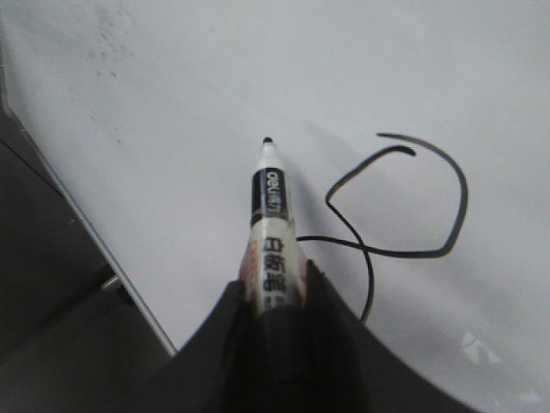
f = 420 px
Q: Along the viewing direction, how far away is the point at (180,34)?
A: 27.7 centimetres.
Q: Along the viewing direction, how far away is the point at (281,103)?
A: 23.0 centimetres.
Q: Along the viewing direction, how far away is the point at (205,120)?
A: 28.4 centimetres.
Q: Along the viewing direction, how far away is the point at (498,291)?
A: 17.0 centimetres.
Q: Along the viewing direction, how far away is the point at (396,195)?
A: 19.3 centimetres.
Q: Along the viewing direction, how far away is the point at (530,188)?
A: 15.2 centimetres.
